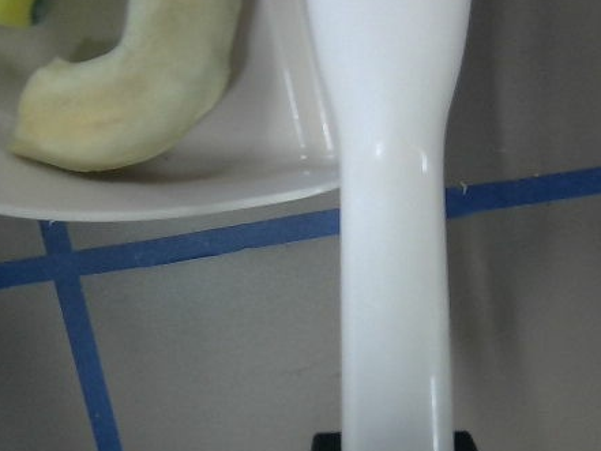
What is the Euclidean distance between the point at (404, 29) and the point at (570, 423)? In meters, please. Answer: 0.183
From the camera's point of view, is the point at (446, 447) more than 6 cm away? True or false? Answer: true
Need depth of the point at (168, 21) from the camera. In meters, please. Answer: 0.189
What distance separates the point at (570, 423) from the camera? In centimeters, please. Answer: 24.0
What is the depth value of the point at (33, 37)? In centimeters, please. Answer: 20.4
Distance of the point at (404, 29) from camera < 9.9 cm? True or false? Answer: false
